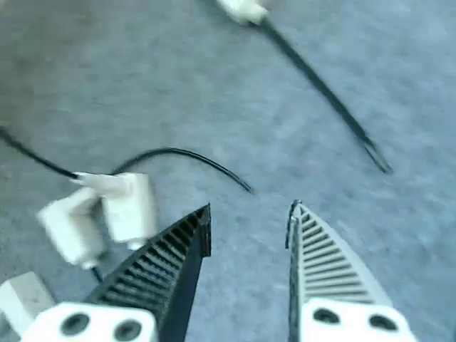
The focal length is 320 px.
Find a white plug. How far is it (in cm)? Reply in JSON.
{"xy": [67, 221], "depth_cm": 24.6}
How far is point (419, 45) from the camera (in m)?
0.197
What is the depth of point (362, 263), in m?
0.094
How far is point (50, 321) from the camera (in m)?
0.072
